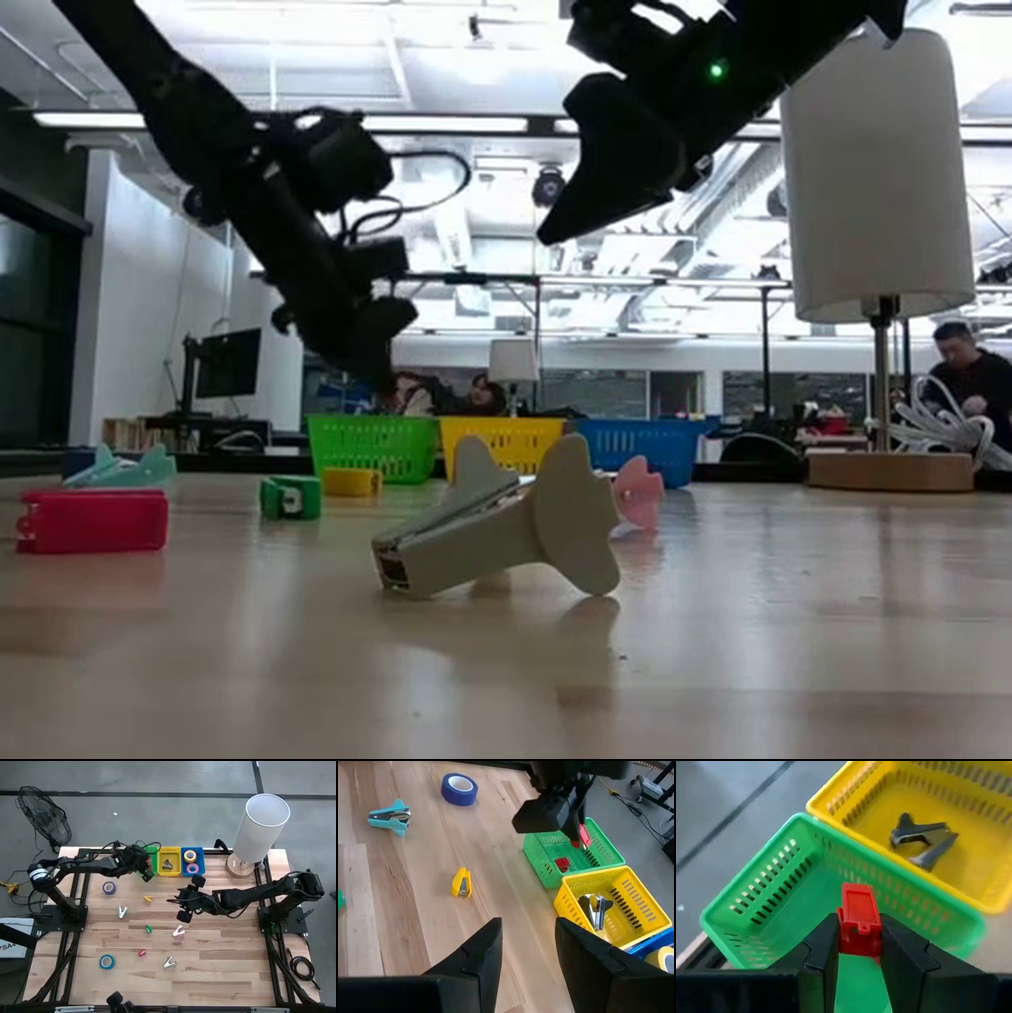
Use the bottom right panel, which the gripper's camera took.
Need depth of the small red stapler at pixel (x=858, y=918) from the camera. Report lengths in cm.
about 9.8 centimetres
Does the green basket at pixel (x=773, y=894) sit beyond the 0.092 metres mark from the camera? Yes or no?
yes
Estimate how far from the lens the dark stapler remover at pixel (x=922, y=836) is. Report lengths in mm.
about 191 millimetres
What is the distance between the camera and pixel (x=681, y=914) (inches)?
about 51.4 inches
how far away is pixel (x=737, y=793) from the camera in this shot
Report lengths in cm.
about 168.1 centimetres
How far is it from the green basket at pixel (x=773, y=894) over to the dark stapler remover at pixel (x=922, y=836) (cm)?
about 13.8 centimetres
